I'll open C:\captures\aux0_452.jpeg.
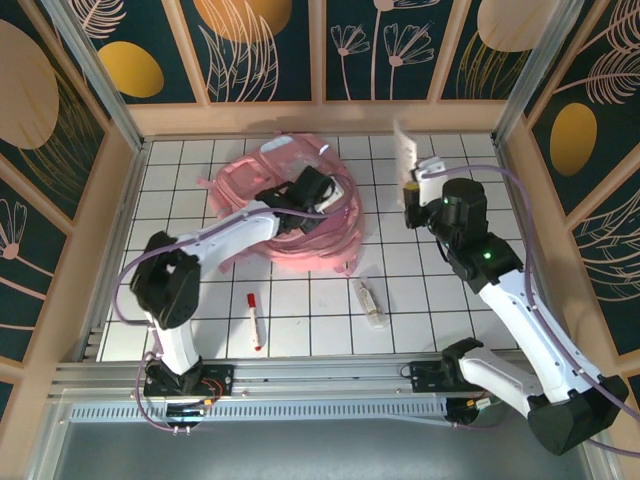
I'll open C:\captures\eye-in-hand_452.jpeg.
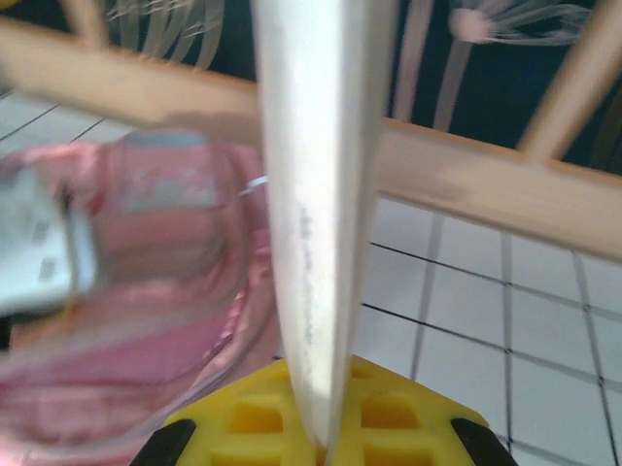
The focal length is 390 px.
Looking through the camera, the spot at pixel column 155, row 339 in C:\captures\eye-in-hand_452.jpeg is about thirty-two centimetres away.
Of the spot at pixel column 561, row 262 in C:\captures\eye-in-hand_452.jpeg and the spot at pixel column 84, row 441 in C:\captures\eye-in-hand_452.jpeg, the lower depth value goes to the spot at pixel column 84, row 441 in C:\captures\eye-in-hand_452.jpeg.
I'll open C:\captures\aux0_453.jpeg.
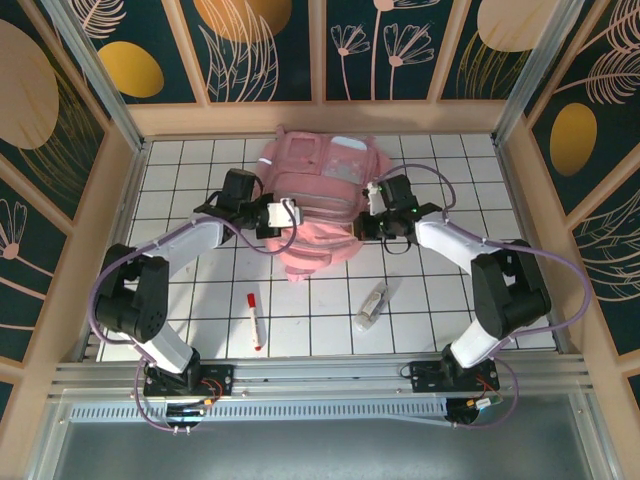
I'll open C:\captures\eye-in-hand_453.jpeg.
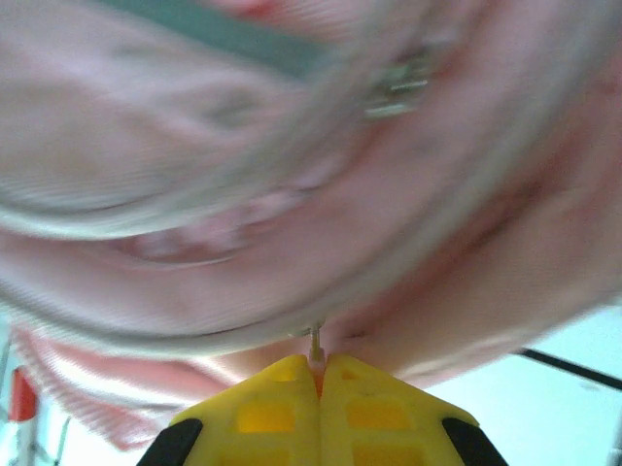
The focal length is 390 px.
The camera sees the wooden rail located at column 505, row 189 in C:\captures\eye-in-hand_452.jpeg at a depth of fifty-five centimetres.
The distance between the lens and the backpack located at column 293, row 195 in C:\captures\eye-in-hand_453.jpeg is eleven centimetres.
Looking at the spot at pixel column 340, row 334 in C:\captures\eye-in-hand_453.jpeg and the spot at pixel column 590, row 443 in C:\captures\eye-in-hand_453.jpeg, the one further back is the spot at pixel column 590, row 443 in C:\captures\eye-in-hand_453.jpeg.
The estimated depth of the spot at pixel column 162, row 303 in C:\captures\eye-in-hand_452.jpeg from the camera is thirty-four centimetres.
